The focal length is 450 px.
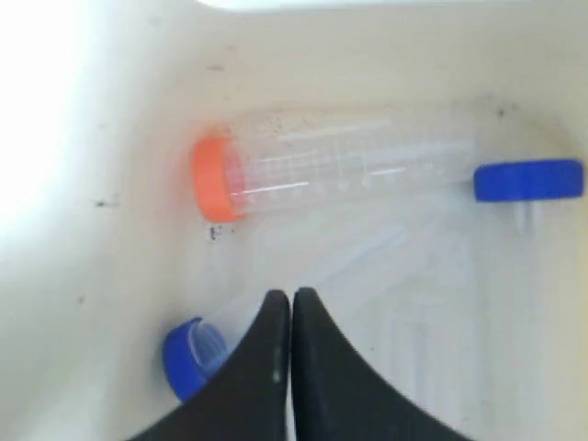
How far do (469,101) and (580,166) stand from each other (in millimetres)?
44

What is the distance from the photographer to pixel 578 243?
0.557 feet

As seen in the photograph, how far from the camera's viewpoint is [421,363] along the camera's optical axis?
0.604 ft

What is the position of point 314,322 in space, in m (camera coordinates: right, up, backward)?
(0.005, -0.026, -0.096)

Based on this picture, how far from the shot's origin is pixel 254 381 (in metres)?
0.075

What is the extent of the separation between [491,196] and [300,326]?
10.2cm

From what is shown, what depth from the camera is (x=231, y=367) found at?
3.13 inches

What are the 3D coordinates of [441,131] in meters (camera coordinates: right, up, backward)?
(0.057, 0.027, -0.175)

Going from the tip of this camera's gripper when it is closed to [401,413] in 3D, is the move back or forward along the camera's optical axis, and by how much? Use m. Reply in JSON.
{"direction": "back", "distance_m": 0.054}

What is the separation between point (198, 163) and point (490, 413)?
149mm

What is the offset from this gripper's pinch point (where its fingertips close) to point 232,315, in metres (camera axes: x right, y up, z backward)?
(-0.026, -0.018, -0.078)

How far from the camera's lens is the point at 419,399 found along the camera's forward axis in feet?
0.604

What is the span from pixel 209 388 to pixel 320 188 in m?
0.118

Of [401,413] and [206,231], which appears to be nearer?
[401,413]

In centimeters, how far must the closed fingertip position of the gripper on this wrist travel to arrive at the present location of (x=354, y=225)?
7.7

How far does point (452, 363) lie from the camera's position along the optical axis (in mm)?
182

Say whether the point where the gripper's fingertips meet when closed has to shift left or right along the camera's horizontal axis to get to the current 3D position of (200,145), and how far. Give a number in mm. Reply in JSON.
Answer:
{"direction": "left", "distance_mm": 35}

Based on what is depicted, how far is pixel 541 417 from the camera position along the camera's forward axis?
17.5cm

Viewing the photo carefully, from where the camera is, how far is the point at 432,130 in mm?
175

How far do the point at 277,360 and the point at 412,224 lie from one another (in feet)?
0.383

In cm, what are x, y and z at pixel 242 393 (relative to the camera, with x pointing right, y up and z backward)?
(-0.8, -3.0, -7.1)

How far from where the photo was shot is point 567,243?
17.1cm

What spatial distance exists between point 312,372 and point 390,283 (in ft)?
0.373
